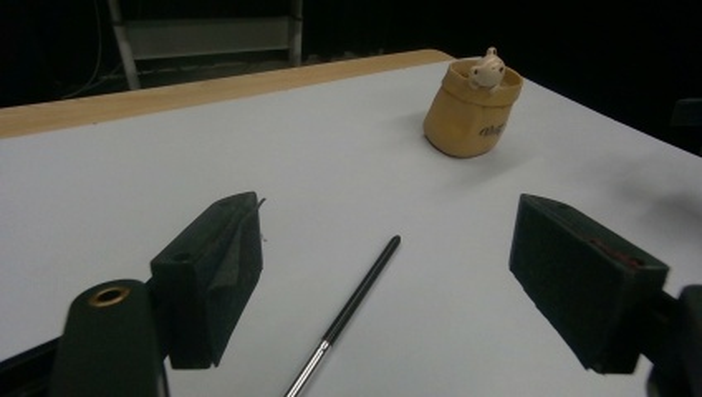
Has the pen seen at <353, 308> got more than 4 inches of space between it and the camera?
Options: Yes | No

Yes

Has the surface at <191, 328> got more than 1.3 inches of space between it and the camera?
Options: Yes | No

Yes

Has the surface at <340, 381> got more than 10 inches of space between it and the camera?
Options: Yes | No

No

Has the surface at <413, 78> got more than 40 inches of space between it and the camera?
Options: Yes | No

No

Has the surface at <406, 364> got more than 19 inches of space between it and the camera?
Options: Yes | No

No

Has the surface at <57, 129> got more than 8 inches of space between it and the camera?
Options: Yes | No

Yes

